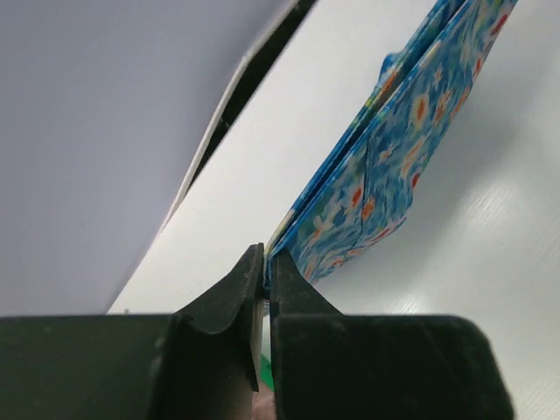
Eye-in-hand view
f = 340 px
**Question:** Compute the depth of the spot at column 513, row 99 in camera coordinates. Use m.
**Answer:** 0.443 m

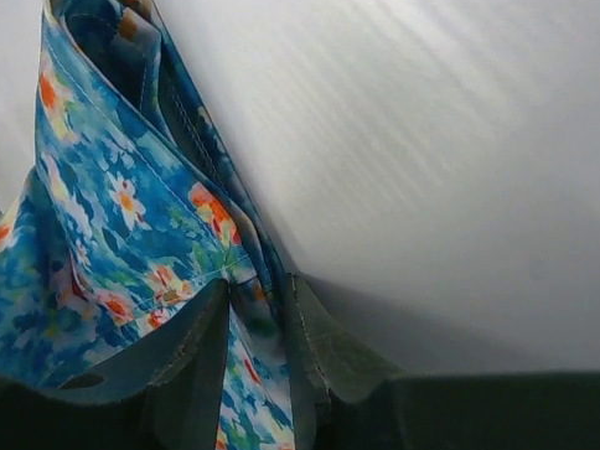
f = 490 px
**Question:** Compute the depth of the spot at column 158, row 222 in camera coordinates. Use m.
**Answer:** 0.163 m

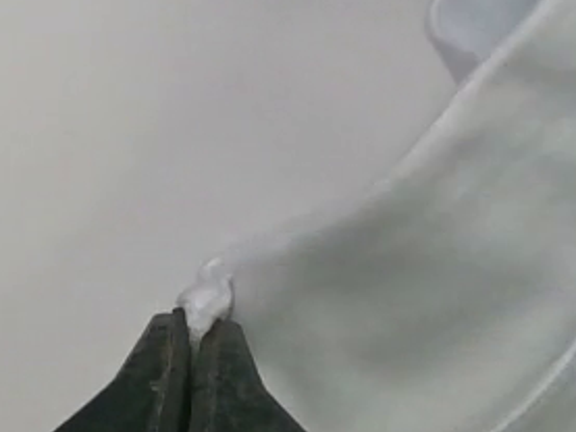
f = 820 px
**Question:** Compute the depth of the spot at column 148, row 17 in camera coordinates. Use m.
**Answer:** 0.640 m

